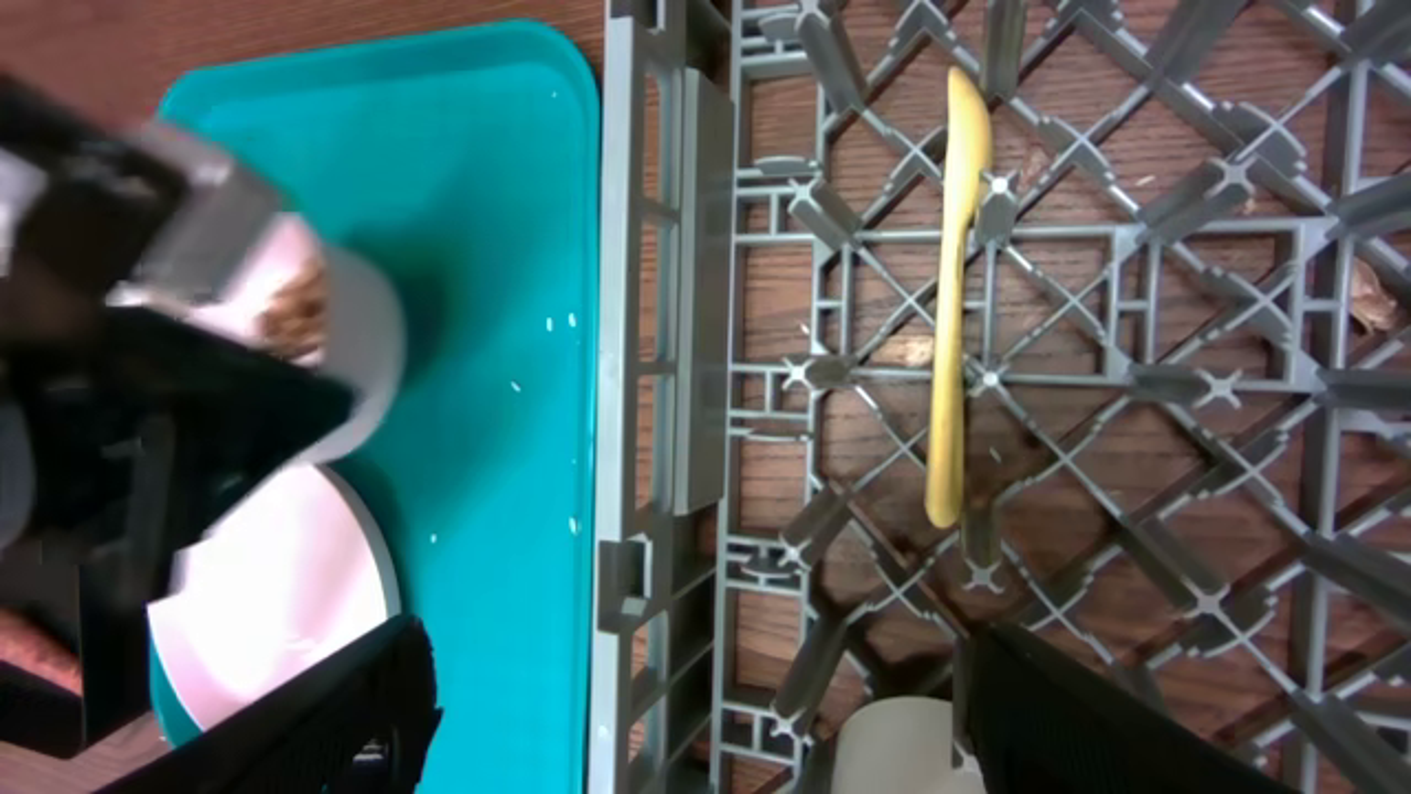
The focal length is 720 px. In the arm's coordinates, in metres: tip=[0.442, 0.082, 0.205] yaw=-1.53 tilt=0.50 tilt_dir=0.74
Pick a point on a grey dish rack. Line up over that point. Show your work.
Grey dish rack: at (664, 331)
Where the gripper would land: (872, 458)
Error right in the picture ~ -0.066 m
Error up in the picture ~ 0.049 m
Picture right, in the arm's axes = (cos(yaw), sin(yaw)) = (cos(-1.53), sin(-1.53)) = (0.041, -0.999)
Picture up, in the arm's axes = (-sin(yaw), cos(yaw)) = (0.999, 0.041)
Move = error right * picture right + error up * picture up = -0.066 * (0.041, -0.999) + 0.049 * (0.999, 0.041) = (0.046, 0.068) m
New position = tip + move = (0.442, 0.082) + (0.046, 0.068) = (0.488, 0.150) m
Length of the move = sqrt(0.046**2 + 0.068**2) = 0.082 m
Lined up to begin with (within 0.02 m)? 0.082 >= 0.02, so no
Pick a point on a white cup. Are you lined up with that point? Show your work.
White cup: at (905, 757)
Where the gripper would land: (872, 458)
Error right in the picture ~ 0.019 m
Error up in the picture ~ -0.087 m
Picture right, in the arm's axes = (cos(yaw), sin(yaw)) = (cos(-1.53), sin(-1.53)) = (0.041, -0.999)
Picture up, in the arm's axes = (-sin(yaw), cos(yaw)) = (0.999, 0.041)
Move = error right * picture right + error up * picture up = 0.019 * (0.041, -0.999) + (-0.087) * (0.999, 0.041) = (-0.086, -0.023) m
New position = tip + move = (0.442, 0.082) + (-0.086, -0.023) = (0.356, 0.059) m
Length of the move = sqrt((-0.086)**2 + (-0.023)**2) = 0.089 m
Lined up (within 0.02 m)? 0.089 >= 0.02, so no
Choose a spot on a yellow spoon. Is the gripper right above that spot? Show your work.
Yellow spoon: at (949, 331)
Where the gripper would land: (872, 458)
Error right in the picture ~ 0.028 m
Error up in the picture ~ 0.049 m
Picture right, in the arm's axes = (cos(yaw), sin(yaw)) = (cos(-1.53), sin(-1.53)) = (0.041, -0.999)
Picture up, in the arm's axes = (-sin(yaw), cos(yaw)) = (0.999, 0.041)
Move = error right * picture right + error up * picture up = 0.028 * (0.041, -0.999) + 0.049 * (0.999, 0.041) = (0.050, -0.026) m
New position = tip + move = (0.442, 0.082) + (0.050, -0.026) = (0.492, 0.056) m
Length of the move = sqrt(0.050**2 + (-0.026)**2) = 0.056 m
Lined up (within 0.02 m)? 0.056 >= 0.02, so no
